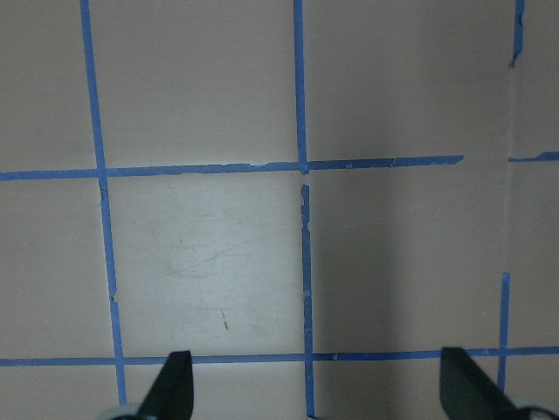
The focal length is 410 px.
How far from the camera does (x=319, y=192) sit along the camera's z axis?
0.476 metres

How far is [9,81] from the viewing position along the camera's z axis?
0.461 meters

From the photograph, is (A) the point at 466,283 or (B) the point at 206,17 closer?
(B) the point at 206,17

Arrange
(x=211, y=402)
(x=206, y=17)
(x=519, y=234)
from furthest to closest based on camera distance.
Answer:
(x=211, y=402) > (x=519, y=234) > (x=206, y=17)

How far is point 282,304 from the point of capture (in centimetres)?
50.0

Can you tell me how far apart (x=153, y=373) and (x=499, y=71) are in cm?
54.4

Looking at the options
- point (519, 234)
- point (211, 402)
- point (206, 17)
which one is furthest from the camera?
point (211, 402)

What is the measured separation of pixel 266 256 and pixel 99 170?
221 millimetres

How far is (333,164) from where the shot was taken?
471mm

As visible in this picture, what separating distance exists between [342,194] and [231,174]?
13.1cm

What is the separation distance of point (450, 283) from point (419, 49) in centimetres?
27.3

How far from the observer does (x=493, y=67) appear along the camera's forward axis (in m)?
0.450

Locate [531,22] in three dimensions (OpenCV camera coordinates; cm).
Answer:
(26.6, -20.2, 44.1)

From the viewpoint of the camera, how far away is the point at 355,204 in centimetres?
47.8

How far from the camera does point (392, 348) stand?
50.7 centimetres

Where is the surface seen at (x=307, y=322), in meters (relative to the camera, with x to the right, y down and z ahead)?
(0.026, 0.139, 0.503)

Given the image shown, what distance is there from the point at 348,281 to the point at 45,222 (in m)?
0.370

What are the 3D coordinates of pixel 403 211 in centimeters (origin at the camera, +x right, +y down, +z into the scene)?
(13.7, 0.3, 47.9)

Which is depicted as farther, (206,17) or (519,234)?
(519,234)

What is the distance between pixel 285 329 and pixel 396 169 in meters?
0.235

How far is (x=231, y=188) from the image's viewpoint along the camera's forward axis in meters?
0.477

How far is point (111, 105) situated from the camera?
464 mm

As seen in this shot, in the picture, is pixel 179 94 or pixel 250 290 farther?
pixel 250 290
